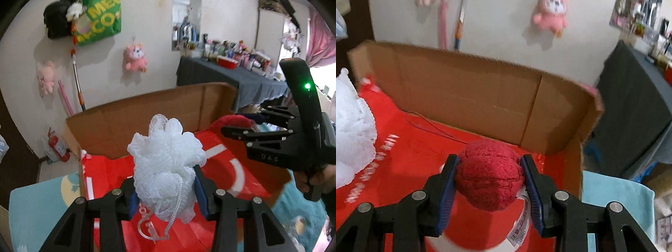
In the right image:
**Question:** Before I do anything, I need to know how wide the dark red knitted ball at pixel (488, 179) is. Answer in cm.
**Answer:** About 3.3 cm

